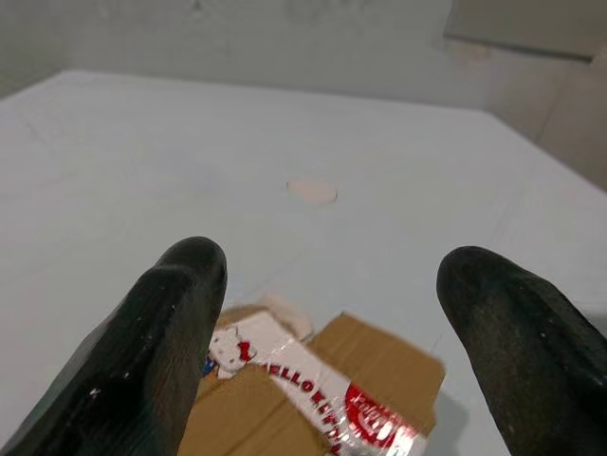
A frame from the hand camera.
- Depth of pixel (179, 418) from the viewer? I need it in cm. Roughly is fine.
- 7 cm
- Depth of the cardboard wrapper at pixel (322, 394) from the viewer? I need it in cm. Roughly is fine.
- 18 cm
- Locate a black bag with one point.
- not visible
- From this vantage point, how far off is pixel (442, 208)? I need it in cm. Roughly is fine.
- 39 cm
